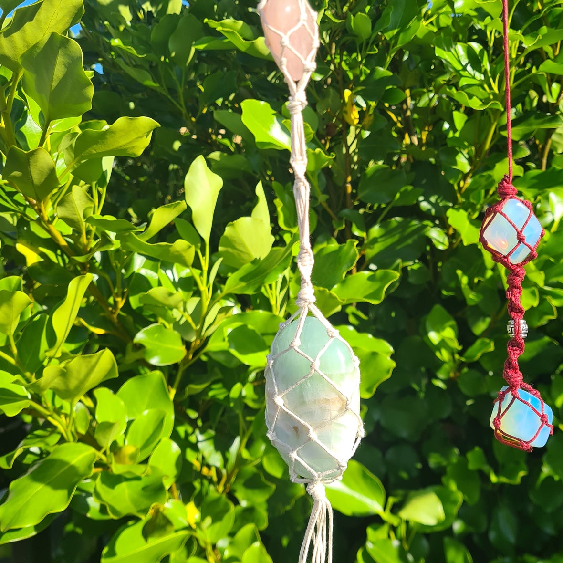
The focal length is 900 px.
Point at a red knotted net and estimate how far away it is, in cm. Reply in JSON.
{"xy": [516, 318], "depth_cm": 31.0}
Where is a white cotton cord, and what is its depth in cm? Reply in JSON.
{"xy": [302, 192], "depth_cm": 25.5}
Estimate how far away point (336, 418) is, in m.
0.26
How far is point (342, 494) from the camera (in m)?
0.36
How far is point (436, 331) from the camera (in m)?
0.41
